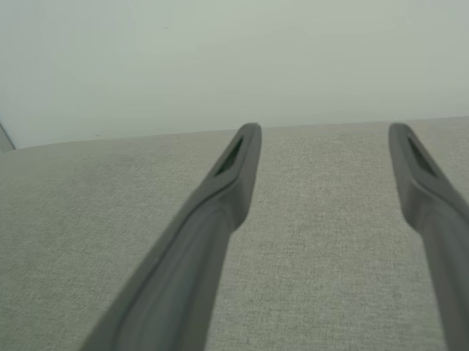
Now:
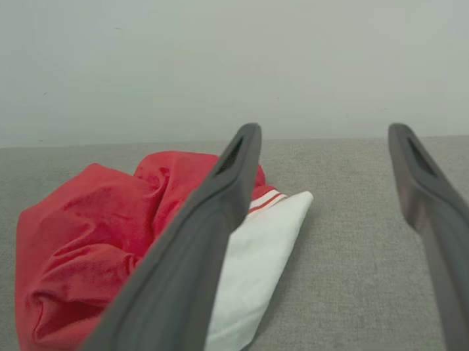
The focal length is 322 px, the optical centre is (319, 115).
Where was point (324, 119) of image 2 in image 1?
[361, 105]
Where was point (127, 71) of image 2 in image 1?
[174, 67]
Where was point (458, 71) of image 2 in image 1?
out of view
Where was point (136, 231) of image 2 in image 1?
hidden
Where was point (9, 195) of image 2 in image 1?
[84, 178]
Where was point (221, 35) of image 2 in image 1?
[260, 27]
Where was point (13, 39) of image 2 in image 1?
[71, 42]
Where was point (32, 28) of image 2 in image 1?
[88, 31]
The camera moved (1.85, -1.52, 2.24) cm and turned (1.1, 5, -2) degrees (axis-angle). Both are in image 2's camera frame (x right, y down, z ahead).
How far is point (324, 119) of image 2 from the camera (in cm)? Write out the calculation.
Same point in image 1: (361, 105)
Lens distortion: small
Without the rotation = (361, 105) rotated by (-1.1, -5, 2) degrees = (333, 112)
Disparity in x = 333 - 324 = 9 px, too small to triangulate
Depth ≈ 63.4 cm
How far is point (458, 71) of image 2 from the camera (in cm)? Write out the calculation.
Same point in image 1: out of view, so can't triangulate
Depth ≈ 58.3 cm
